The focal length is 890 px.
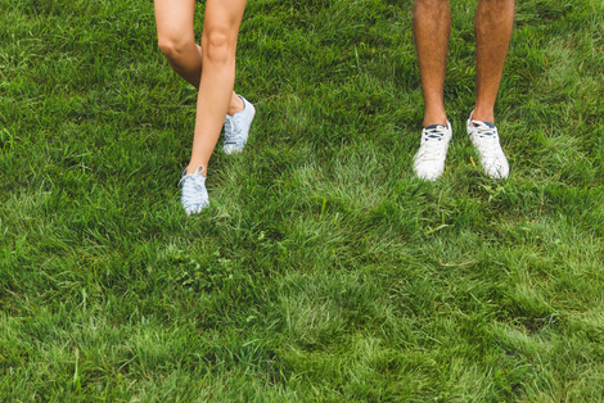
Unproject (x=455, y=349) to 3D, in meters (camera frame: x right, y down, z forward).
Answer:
(0.61, 0.59, 3.53)

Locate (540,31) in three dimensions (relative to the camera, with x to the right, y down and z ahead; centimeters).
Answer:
(141, -101, 518)

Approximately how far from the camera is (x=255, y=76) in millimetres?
4954

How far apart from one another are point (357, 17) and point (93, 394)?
2.91 metres

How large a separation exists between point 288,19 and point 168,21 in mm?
1486

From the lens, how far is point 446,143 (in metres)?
4.42

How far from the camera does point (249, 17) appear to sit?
5338mm

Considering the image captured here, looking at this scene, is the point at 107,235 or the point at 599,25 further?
the point at 599,25

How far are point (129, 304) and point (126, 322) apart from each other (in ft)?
0.27

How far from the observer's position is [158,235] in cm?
404

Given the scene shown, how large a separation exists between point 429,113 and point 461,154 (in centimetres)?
26

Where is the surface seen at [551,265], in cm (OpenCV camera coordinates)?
(110, 28, 388)

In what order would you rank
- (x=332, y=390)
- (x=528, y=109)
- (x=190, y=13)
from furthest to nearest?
(x=528, y=109) → (x=190, y=13) → (x=332, y=390)

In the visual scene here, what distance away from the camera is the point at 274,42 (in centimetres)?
512

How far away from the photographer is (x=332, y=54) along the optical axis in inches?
200

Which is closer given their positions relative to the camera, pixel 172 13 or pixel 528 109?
pixel 172 13

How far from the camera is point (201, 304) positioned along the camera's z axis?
3728 mm

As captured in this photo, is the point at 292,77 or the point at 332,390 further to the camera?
the point at 292,77

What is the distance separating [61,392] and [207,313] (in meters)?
0.66

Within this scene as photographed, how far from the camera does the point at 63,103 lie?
468 cm

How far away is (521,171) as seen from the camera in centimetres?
439

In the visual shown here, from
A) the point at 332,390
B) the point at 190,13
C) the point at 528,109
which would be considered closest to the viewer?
the point at 332,390

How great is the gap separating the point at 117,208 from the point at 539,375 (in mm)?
1970
